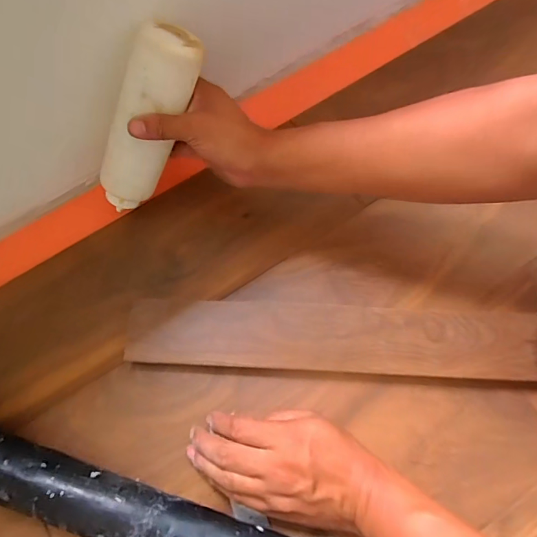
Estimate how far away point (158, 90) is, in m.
0.384
